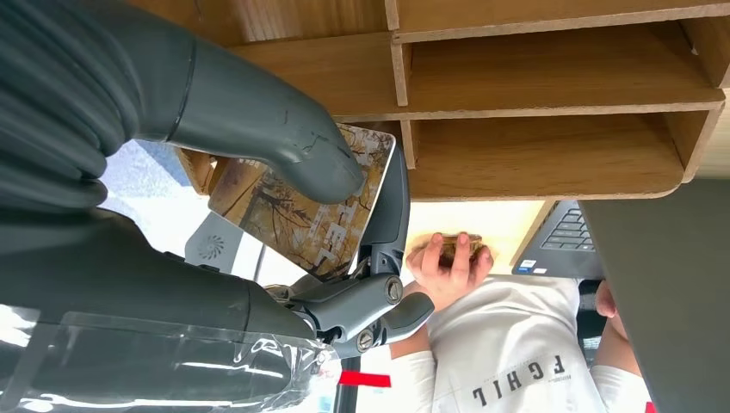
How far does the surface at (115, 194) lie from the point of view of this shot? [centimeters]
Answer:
232.2 cm.
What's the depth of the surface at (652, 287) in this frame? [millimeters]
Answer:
260 mm.
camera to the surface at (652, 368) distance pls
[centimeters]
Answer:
22.9 cm.
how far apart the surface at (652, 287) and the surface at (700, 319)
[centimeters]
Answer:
3.0 cm.
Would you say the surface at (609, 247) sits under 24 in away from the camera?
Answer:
Yep.
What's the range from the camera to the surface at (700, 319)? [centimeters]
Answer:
23.9 cm.
